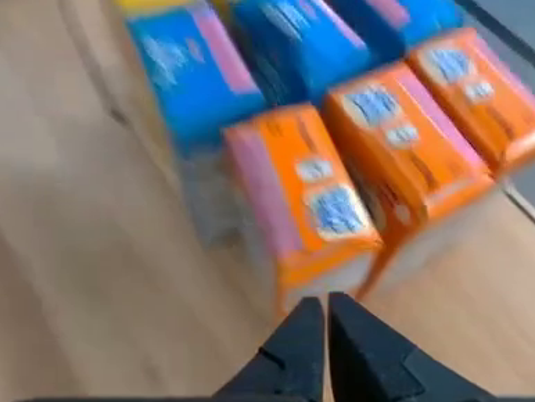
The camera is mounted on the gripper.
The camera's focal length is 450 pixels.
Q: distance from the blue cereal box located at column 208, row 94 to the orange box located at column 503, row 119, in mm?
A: 127 millimeters
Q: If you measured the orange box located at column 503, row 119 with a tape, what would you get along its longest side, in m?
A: 0.071 meters
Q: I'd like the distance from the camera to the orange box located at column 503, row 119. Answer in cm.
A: 19.3 centimeters
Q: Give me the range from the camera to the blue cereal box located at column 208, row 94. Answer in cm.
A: 18.8 centimeters
